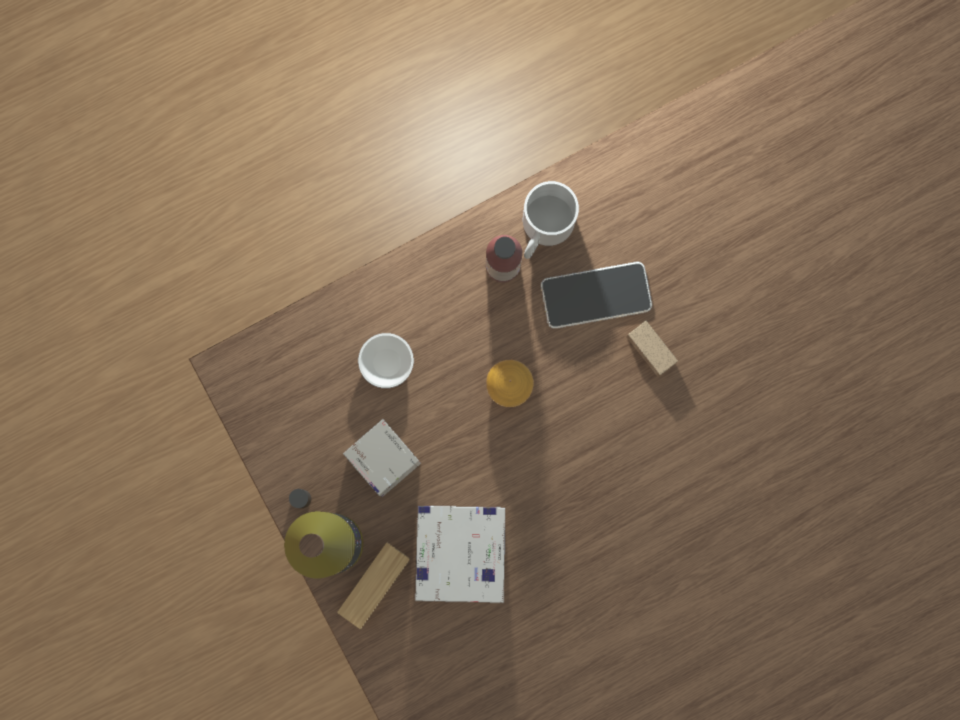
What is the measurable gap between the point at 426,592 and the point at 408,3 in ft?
4.260

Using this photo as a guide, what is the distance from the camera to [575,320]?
2.280m

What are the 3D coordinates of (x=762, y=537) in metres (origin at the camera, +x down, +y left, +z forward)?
(0.262, -0.416, 2.253)

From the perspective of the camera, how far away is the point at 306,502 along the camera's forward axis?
221.1 cm

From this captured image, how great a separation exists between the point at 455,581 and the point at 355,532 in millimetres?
159

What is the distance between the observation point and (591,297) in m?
2.284

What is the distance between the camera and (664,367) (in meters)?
2.252

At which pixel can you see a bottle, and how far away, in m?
(323, 544), 1.951 m

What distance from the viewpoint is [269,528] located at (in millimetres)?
2851

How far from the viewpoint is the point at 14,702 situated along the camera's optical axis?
2814mm

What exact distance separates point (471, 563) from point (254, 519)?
79.7 cm

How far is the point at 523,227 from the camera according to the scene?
2304 millimetres

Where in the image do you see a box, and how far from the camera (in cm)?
(382, 458), 218.1 cm

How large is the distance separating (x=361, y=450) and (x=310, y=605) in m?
0.745

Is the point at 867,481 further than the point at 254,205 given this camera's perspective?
No

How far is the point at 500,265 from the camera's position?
7.156 ft

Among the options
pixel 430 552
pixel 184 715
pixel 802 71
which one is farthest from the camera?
pixel 184 715

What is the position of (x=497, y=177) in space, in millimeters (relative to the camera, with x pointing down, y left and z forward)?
(-349, -34, 2927)

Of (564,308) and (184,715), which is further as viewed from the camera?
(184,715)
